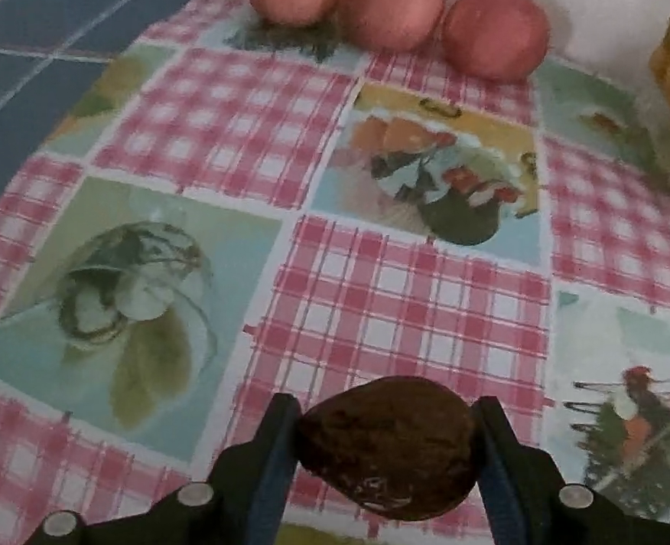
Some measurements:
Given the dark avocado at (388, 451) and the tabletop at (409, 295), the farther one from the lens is the tabletop.
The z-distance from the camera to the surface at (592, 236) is 23.0 cm.
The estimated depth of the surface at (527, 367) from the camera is 18.8 cm.
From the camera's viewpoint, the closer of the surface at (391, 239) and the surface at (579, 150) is the surface at (391, 239).
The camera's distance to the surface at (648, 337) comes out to 19.8 cm.
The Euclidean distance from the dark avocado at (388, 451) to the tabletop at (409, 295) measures 11.7 cm.
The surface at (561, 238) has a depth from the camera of 22.7 cm.
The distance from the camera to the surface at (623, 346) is 19.5 cm.
